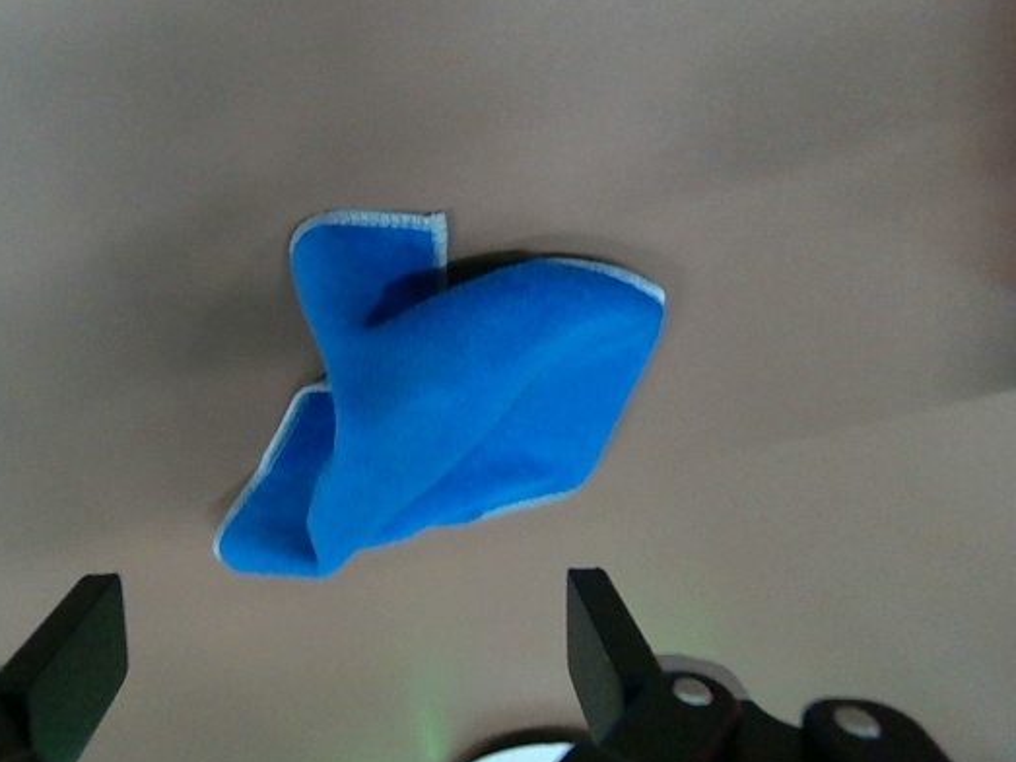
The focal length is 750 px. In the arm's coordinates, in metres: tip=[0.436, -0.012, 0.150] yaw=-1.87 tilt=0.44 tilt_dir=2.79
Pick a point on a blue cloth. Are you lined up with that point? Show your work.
Blue cloth: at (443, 415)
Going straight down, the gripper lands at: (376, 259)
Offset right in the image ~ 0.026 m
Offset up in the image ~ -0.055 m
Image right, in the arm's axes = (cos(yaw), sin(yaw)) = (cos(-1.87), sin(-1.87)) = (-0.295, -0.956)
Image up, in the arm's axes = (-sin(yaw), cos(yaw)) = (0.956, -0.295)
Move = offset right * image right + offset up * image up = 0.026 * (-0.295, -0.956) + (-0.055) * (0.956, -0.295) = (-0.060, -0.009) m
New position = tip + move = (0.436, -0.012) + (-0.060, -0.009) = (0.376, -0.021) m
Length of the move = sqrt((-0.060)**2 + (-0.009)**2) = 0.061 m
Lined up (within 0.02 m)? 0.061 >= 0.02, so no
